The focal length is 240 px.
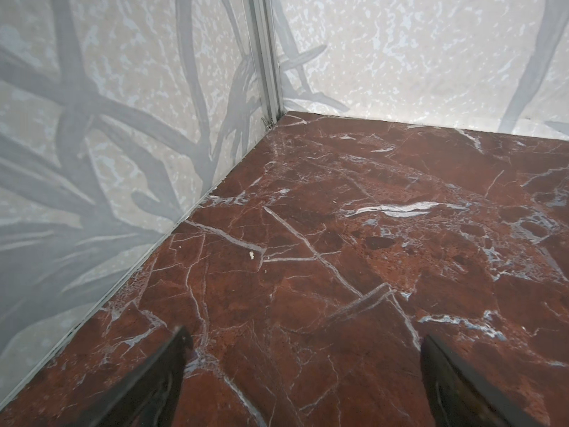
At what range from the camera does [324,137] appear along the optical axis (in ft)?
1.199

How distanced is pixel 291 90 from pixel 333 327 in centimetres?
41.1

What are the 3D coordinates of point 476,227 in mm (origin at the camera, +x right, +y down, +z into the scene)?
(184, 13, 216)

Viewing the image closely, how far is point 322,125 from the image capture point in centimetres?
39.2

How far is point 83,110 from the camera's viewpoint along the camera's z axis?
0.774 ft

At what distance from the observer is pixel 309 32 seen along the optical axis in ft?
1.256

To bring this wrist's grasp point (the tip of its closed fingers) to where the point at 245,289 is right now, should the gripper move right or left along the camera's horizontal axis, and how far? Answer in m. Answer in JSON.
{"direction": "left", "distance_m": 0.040}

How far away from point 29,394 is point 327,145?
361 mm

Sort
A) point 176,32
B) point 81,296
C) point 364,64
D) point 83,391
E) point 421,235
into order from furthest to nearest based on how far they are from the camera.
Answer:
point 364,64 → point 176,32 → point 81,296 → point 421,235 → point 83,391

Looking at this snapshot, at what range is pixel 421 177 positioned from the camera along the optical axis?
0.275m

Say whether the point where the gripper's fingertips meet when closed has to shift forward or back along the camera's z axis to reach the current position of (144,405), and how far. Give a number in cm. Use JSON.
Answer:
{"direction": "back", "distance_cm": 1.8}

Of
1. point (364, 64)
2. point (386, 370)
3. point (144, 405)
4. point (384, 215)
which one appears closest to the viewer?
point (144, 405)

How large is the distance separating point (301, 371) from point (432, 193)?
0.217 meters

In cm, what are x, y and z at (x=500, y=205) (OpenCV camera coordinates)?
(22.4, -0.7, 22.9)

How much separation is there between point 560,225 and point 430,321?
16.7 centimetres

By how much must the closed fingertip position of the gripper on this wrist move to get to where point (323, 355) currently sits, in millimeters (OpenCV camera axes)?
(21, 42, 71)

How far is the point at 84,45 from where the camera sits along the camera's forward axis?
22.6 centimetres

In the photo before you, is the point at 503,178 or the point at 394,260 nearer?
the point at 394,260

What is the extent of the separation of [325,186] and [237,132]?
0.711ft

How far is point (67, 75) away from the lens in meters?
0.222

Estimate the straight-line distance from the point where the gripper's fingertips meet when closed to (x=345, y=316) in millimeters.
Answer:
98

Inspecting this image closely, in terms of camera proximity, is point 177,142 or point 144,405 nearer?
point 144,405

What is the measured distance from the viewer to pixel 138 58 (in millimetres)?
267

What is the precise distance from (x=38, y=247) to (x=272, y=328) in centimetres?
21.9

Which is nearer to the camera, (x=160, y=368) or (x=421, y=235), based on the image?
(x=160, y=368)

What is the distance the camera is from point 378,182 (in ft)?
0.916

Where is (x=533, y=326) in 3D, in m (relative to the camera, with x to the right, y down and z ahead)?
(0.176, 0.074, 0.155)
